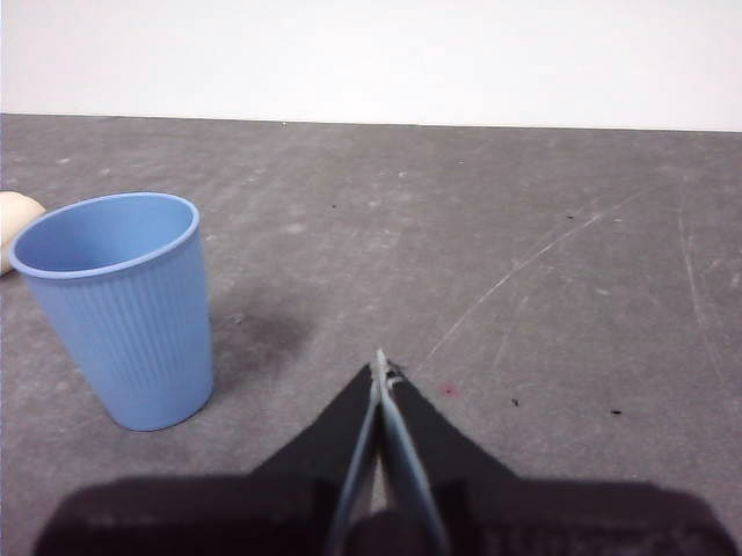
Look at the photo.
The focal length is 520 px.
Determine whether the ribbed blue cup is narrower than 98 mm.
yes
What's the real length of the ribbed blue cup, longest dimension?
approximately 123 mm
From the camera, how far is the ribbed blue cup?
approximately 239 mm
